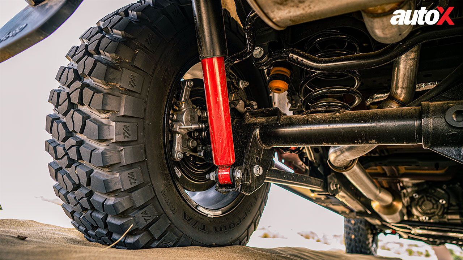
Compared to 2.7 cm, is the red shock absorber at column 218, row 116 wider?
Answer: yes
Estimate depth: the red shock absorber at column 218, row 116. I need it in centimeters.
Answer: 95.2 cm
